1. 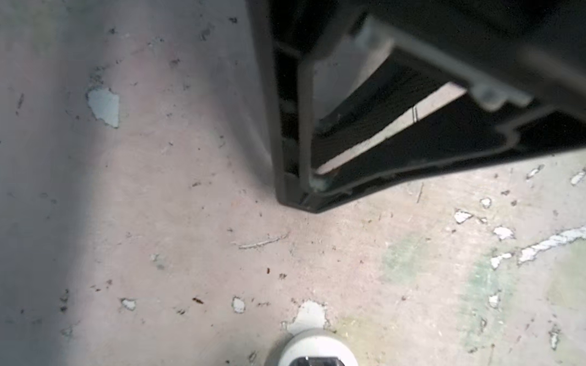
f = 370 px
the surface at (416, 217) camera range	12.6 cm
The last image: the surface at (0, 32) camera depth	13.2 cm
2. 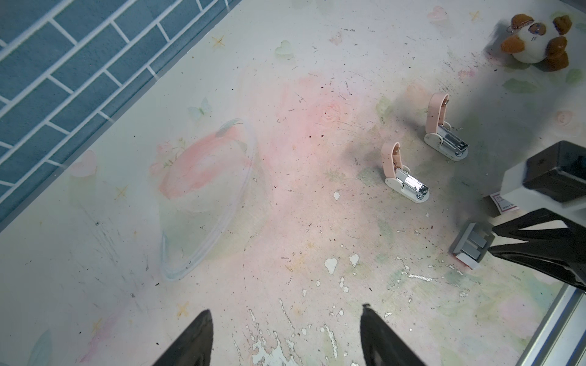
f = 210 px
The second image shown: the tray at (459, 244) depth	29.7 cm
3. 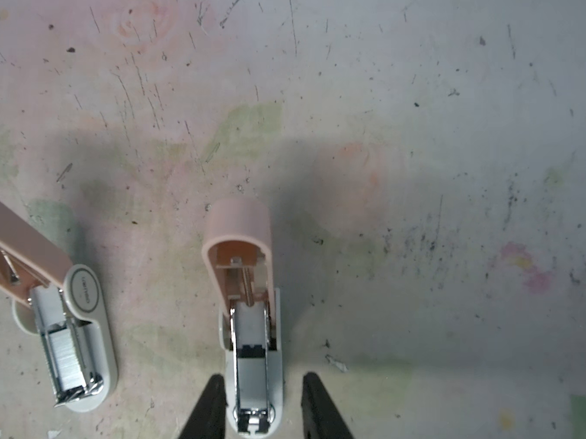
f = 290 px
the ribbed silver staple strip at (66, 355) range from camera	12.7 cm
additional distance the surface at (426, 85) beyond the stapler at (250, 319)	4.0 cm
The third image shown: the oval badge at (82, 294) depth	13.1 cm
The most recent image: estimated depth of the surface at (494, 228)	16.2 cm
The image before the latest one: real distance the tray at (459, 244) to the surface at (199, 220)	39.8 cm
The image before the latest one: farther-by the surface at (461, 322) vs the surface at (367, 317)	19.4 cm
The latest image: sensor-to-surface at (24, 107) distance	15.6 cm
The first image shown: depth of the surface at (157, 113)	12.9 cm
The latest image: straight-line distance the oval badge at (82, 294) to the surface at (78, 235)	3.7 cm
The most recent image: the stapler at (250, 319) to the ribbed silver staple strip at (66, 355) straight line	9.0 cm
